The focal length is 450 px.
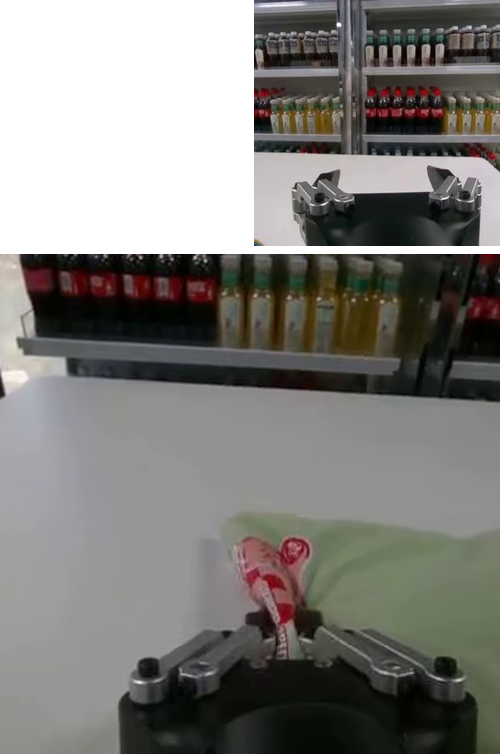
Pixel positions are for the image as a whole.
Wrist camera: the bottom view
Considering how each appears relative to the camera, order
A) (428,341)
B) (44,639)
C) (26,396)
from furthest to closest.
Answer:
(428,341), (26,396), (44,639)

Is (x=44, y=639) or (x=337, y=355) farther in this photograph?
(x=337, y=355)

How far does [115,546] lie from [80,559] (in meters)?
0.022

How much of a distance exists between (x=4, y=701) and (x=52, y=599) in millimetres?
59

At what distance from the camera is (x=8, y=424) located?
41.1 cm

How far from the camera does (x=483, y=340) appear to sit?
3.308ft

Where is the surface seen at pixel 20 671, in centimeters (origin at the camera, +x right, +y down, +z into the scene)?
(-10.3, 7.5, 20.0)

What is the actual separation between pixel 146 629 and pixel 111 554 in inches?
2.50

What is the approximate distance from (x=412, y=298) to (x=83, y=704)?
1.065 m

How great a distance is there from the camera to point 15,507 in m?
0.304

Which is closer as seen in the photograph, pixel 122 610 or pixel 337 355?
pixel 122 610

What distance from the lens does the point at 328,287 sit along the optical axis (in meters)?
0.982

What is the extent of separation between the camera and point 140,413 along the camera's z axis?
44.5 centimetres

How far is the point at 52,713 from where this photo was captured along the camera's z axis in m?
0.184

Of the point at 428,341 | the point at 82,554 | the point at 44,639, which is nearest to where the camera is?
the point at 44,639

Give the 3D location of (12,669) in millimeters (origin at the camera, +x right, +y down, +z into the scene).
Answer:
(-107, 74, 201)

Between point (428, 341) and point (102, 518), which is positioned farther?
point (428, 341)

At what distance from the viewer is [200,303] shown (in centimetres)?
99.8

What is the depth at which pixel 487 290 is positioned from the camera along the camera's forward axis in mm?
946

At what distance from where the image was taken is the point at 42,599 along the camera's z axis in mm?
236

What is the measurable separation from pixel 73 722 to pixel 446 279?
1019 mm

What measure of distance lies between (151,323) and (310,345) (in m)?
0.369

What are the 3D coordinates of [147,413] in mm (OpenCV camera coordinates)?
(-102, -89, 446)
